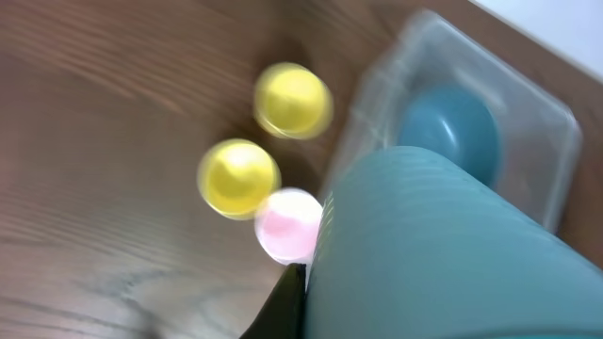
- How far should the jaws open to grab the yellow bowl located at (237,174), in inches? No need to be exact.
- Close to 3 inches.
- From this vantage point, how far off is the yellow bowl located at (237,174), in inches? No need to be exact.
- 13 inches from the camera.
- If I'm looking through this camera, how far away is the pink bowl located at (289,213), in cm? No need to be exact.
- Maybe 34 centimetres.
